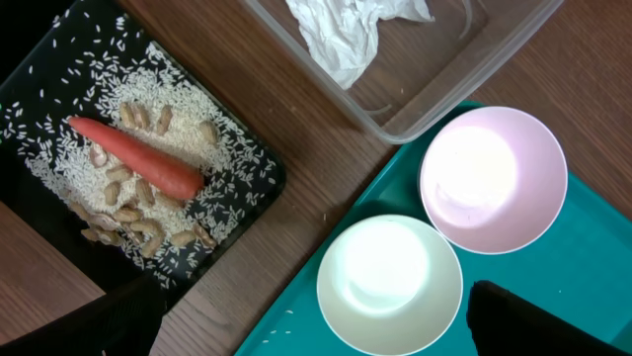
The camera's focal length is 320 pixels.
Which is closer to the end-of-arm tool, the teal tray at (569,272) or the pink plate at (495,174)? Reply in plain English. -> The pink plate sits closer.
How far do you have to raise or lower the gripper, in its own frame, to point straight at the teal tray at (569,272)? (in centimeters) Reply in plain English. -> The up/down move of the end effector in its own frame that lines it up with the teal tray at (569,272) is 14.5 centimeters down.
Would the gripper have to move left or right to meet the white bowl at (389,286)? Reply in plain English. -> For the white bowl at (389,286), it's right.
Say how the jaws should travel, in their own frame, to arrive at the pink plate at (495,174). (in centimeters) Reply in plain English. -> Using the gripper's own axes, the move from the fingertips to the pink plate at (495,174) is 16.4 centimeters to the right, 5.3 centimeters down and 19.5 centimeters forward.
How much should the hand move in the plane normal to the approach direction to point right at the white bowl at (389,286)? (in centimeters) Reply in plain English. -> The gripper should go 6.8 centimeters to the right and 15.0 centimeters down.
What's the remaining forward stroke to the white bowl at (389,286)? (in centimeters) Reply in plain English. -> About 15.4 centimeters, forward only.
